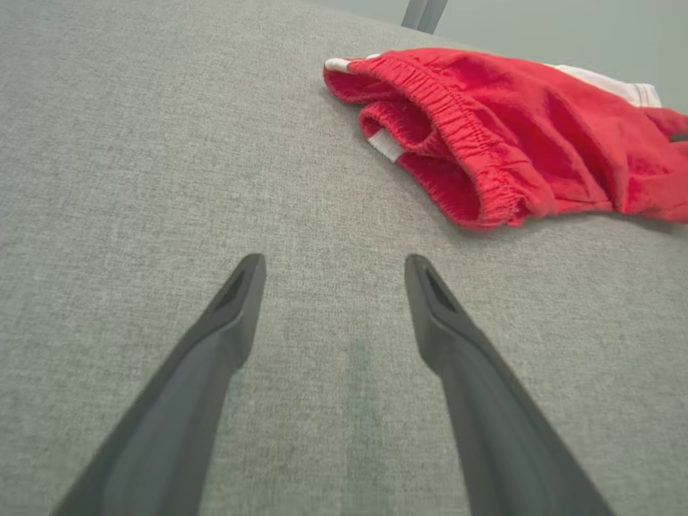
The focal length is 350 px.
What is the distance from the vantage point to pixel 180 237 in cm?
14.1

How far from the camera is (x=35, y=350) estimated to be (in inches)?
4.29

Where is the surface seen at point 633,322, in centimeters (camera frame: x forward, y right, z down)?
(18.2, 14.9, 3.3)

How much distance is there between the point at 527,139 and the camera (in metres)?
0.187

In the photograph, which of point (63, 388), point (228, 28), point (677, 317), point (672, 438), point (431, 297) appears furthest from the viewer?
point (228, 28)

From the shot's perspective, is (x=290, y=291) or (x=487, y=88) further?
(x=487, y=88)

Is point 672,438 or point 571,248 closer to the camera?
point 672,438

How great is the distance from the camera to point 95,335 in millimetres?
116

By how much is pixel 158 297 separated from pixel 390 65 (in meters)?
0.162

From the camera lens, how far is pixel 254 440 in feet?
0.381

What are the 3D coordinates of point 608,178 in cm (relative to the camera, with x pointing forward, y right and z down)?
(20.8, 15.8, -4.7)

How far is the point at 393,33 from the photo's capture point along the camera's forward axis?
312mm

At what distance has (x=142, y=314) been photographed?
12.3cm

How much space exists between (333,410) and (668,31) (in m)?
0.934

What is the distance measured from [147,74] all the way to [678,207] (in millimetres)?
333

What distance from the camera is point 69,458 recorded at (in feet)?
0.328

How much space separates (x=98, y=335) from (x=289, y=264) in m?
0.075

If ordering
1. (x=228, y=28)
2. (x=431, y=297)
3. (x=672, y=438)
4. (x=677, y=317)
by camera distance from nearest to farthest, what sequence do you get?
(x=431, y=297)
(x=672, y=438)
(x=677, y=317)
(x=228, y=28)

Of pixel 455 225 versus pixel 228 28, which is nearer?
pixel 455 225

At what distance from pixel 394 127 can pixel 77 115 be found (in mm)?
165

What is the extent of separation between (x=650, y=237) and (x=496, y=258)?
0.126 metres

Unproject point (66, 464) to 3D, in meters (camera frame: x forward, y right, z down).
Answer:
(0.099, -0.084, 0.063)

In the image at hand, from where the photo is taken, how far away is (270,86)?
210mm
